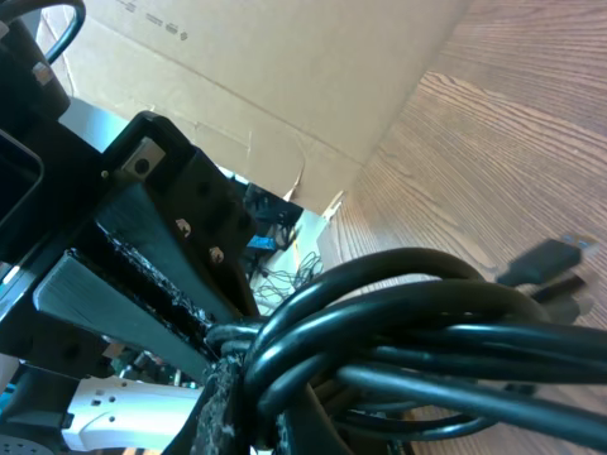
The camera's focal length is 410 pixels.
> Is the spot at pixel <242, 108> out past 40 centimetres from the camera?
yes
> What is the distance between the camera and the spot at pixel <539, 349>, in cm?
7.0
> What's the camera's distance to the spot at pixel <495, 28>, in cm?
66.9
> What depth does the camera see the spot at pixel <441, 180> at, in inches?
24.8
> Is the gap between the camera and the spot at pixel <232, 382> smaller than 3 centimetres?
no
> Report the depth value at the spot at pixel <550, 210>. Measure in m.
0.439
